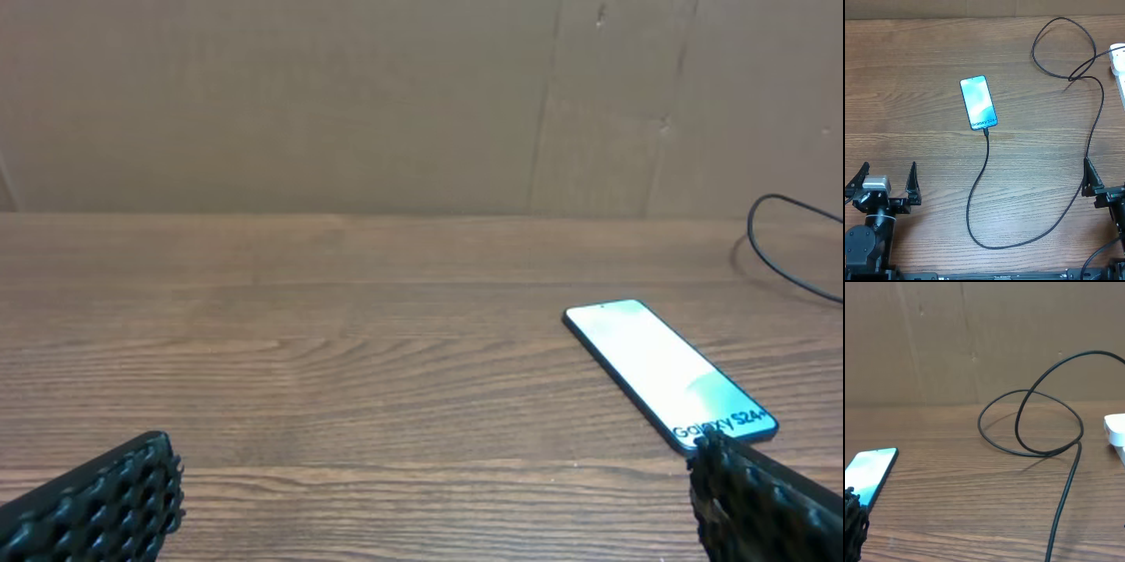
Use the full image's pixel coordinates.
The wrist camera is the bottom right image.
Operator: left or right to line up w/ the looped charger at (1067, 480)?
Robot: right
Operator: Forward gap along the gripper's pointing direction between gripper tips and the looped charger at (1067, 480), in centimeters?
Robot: 23.3
